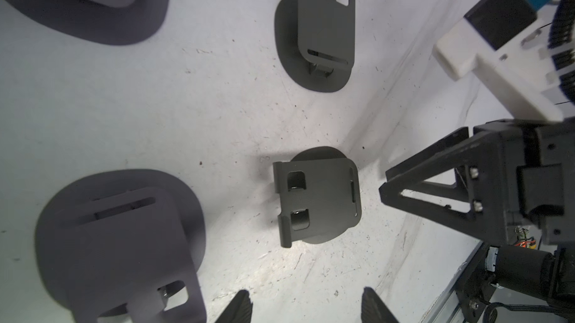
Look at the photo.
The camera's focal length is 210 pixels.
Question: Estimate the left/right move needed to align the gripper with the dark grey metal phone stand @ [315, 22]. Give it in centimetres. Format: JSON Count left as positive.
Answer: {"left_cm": -1.4}

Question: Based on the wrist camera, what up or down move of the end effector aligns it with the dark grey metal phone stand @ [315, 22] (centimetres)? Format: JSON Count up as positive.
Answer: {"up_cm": 11.5}

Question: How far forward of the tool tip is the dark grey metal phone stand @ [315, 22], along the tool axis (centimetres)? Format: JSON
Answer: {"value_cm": 14.0}

